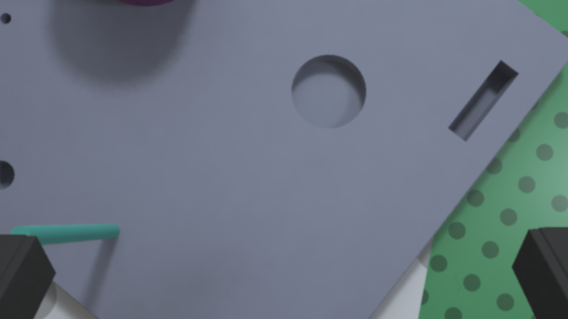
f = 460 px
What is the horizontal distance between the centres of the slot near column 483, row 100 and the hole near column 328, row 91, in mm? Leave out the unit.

54

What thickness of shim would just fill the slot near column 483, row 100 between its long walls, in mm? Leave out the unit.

8

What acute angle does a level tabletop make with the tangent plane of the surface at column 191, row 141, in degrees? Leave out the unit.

0

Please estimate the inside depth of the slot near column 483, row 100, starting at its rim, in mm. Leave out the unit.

9

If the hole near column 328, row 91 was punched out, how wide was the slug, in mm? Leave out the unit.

27

